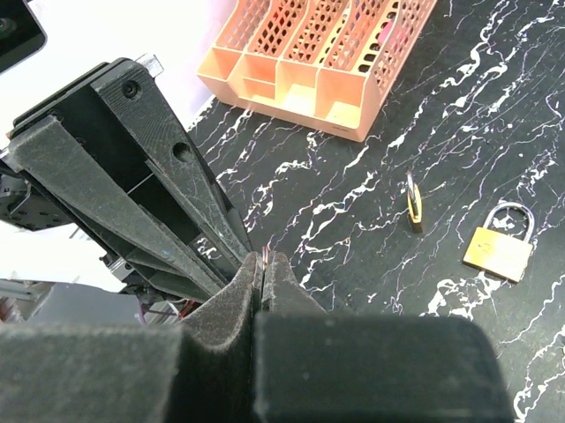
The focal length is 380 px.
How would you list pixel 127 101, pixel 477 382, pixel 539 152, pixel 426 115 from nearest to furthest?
pixel 477 382, pixel 127 101, pixel 539 152, pixel 426 115

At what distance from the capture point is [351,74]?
0.56m

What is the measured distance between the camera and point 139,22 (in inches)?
26.09

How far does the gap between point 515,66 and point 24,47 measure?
2.069 ft

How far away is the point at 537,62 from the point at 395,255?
1.165ft

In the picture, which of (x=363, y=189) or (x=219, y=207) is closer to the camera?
(x=219, y=207)

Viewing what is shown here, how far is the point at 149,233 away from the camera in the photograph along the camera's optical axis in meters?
0.16

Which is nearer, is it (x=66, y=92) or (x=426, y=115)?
(x=66, y=92)

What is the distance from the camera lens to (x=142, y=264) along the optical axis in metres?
0.20

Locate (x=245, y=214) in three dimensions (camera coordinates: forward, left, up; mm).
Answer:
(660, 63, -6)

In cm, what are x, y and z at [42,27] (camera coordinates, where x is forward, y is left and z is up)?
(15.6, 9.7, 7.5)

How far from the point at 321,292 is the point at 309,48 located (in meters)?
0.46

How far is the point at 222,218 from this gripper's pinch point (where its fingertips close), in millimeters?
35

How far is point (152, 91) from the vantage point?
0.545 feet

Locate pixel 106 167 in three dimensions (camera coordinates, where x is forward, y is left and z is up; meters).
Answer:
(0.174, 0.080, 0.020)

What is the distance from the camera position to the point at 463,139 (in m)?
0.56

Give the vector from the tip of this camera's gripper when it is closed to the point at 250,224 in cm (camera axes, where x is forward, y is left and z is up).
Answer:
(50.0, 4.8, -0.3)

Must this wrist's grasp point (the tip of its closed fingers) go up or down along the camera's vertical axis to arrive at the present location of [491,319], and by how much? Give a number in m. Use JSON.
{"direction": "down", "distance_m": 0.114}

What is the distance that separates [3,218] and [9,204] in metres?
0.02

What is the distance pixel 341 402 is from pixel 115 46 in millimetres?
756

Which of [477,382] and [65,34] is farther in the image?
[65,34]

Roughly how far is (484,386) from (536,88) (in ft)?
2.13

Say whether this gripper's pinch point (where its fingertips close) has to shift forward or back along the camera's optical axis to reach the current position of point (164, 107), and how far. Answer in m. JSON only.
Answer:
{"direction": "forward", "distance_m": 0.020}

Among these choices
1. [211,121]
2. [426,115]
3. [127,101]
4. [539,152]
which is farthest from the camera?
[211,121]

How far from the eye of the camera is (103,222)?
0.16 m

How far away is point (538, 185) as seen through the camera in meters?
0.50

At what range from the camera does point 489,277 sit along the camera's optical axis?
0.48 meters
